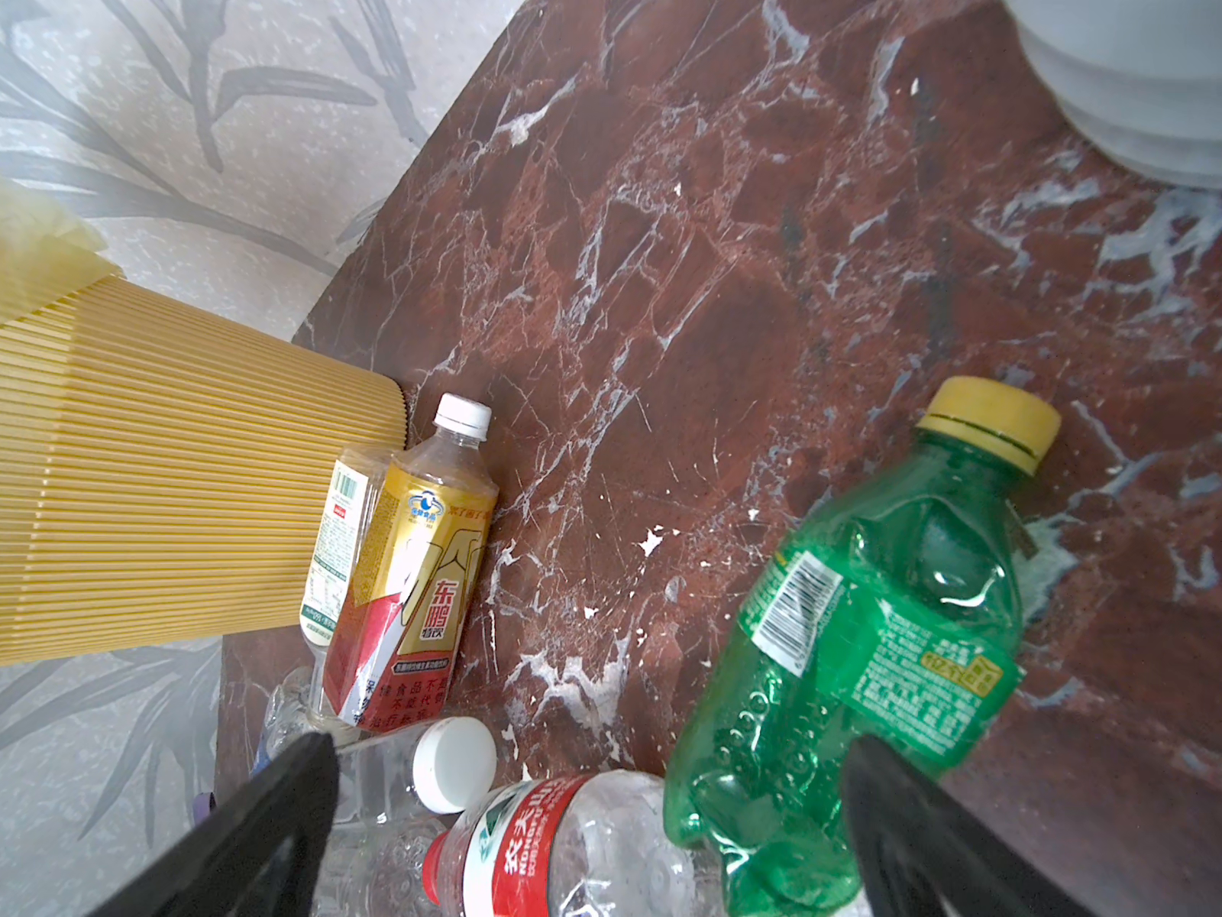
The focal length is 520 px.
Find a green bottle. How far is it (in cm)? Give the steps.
Position in the image: (877, 635)
Edges: (723, 858), (1049, 406)
Apparent span = sqrt((1049 - 723)**2 + (858 - 406)**2) = 557 px
Physical span ~ 14.6 cm
Distance = focal length * physical span / apparent span = 520 * 14.6 / 557 = 13.6 cm
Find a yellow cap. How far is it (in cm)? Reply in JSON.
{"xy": [984, 412], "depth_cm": 14.0}
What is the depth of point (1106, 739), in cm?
13.6
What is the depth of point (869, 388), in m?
0.187
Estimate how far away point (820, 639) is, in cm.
15.1
